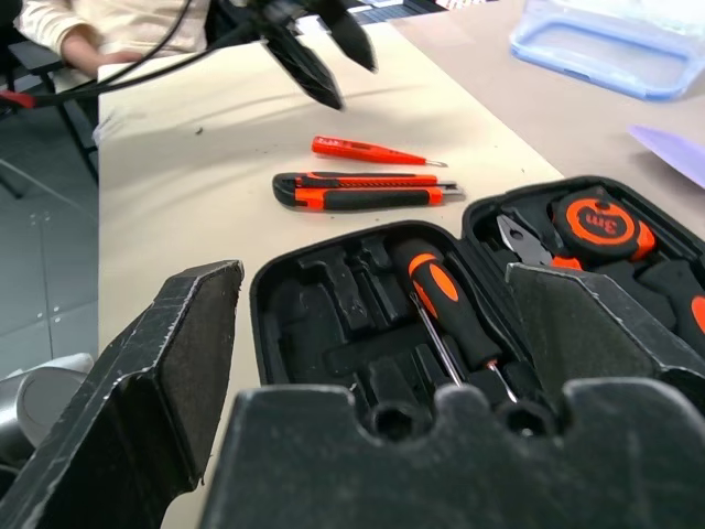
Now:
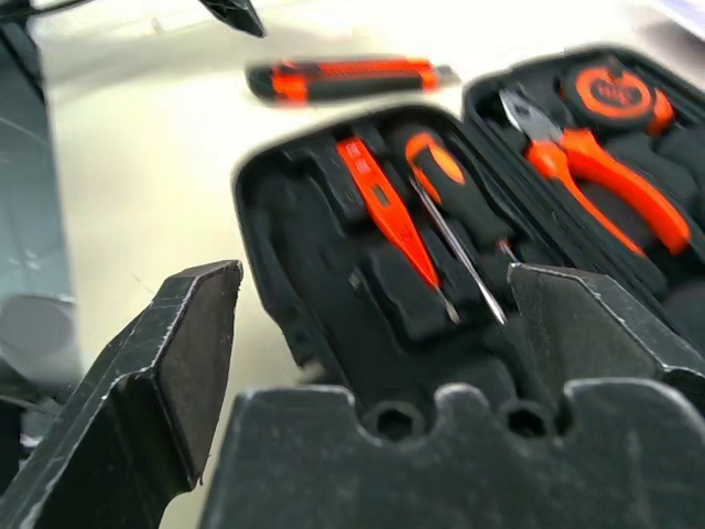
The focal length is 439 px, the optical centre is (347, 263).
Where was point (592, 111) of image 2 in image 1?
[579, 238]
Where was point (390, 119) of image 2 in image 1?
[396, 234]
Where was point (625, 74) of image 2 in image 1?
[611, 204]
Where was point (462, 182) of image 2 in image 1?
[456, 300]
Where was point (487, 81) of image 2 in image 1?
[486, 204]
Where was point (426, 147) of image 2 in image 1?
[426, 263]
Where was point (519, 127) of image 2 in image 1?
[512, 249]
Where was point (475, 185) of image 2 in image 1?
[469, 304]
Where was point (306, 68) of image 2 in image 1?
[326, 180]
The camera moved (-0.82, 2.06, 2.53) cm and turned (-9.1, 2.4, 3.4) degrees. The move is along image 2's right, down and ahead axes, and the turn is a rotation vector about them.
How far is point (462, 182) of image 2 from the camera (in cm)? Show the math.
Match in image 1: (456, 300)
Lens distortion: small
Without the rotation = (456, 300) rotated by (9.1, -2.4, -3.4) degrees = (437, 224)
Parallax in y = 224 − 182 = 42 px
Pixels from centre = 224 − 263 = -39 px
Depth = (focal length × move down − pixels from centre × move ahead) ÷ parallax = (439 × 2.06 − (-39) × 2.53) ÷ 42 = (904.34 − (-98.67)) ÷ 42 = 1003.01 ÷ 42 = 23.9 cm
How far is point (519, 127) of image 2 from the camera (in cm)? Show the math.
Match in image 1: (512, 249)
Lens distortion: small
Without the rotation = (512, 249) rotated by (9.1, -2.4, -3.4) degrees = (491, 170)
Parallax in y = 170 − 127 = 43 px
Pixels from centre = 170 − 263 = -93 px
Depth = (focal length × move down − pixels from centre × move ahead) ÷ parallax = (439 × 2.06 − (-93) × 2.53) ÷ 43 = (904.34 − (-235.29)) ÷ 43 = 1139.63 ÷ 43 = 26.5 cm
